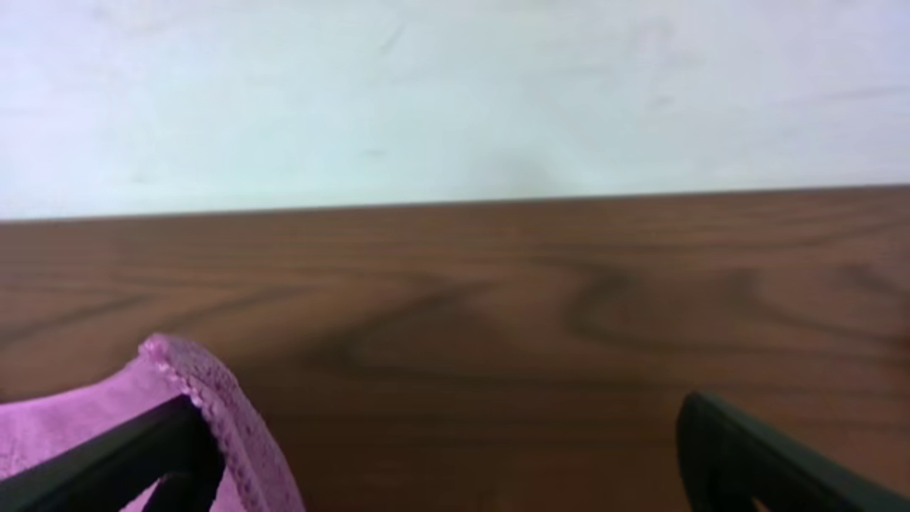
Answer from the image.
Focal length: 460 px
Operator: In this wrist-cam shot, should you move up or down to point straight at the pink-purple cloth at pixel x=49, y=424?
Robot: down
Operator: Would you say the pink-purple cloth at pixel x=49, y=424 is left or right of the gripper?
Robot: left
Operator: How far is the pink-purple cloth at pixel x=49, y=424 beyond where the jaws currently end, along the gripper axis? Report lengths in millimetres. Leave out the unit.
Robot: 92
